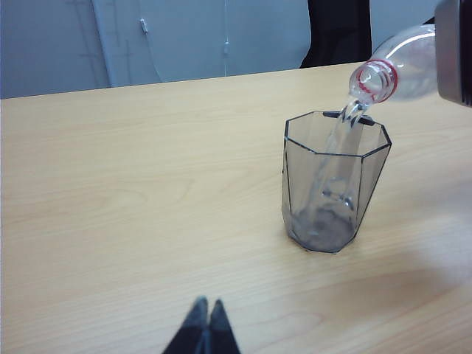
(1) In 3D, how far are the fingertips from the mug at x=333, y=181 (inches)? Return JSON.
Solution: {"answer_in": 7}
